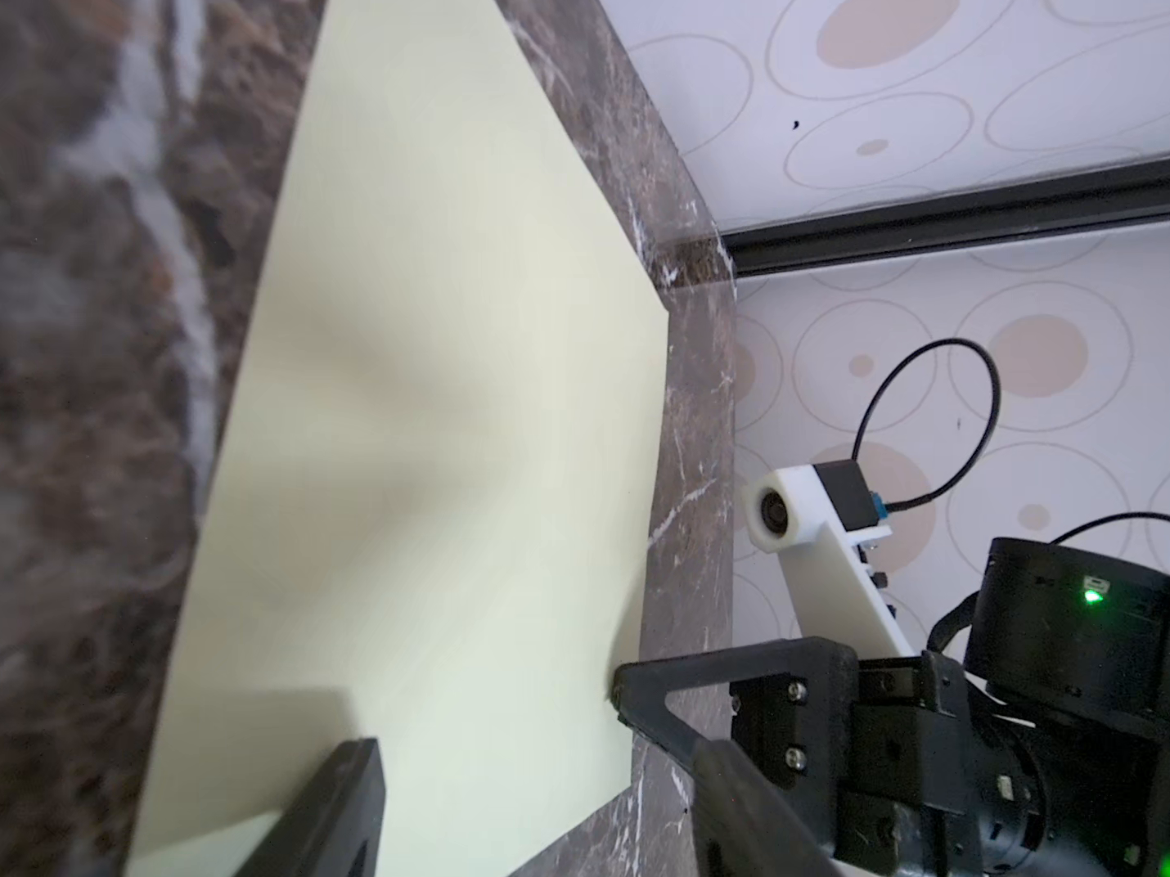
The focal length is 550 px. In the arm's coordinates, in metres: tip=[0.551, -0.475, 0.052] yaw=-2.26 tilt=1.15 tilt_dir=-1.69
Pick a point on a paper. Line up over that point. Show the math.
Paper: at (418, 572)
Where the gripper would land: (402, 730)
Error right in the picture ≈ 0.003 m
Error up in the picture ≈ 0.030 m
Picture right, in the arm's axes = (cos(yaw), sin(yaw)) = (cos(-2.26), sin(-2.26)) = (-0.636, -0.772)
Picture up, in the arm's axes = (-sin(yaw), cos(yaw)) = (0.772, -0.636)
Move = error right · picture right + error up · picture up = 0.003 · (-0.636, -0.772) + 0.030 · (0.772, -0.636) = (0.021, -0.021) m
New position = tip + move = (0.551, -0.475) + (0.021, -0.021) = (0.572, -0.496) m
Length of the move = √(0.021² + (-0.021)²) = 0.030 m
Lined up before moving (within 0.02 m)? 0.030 ≥ 0.02, so no
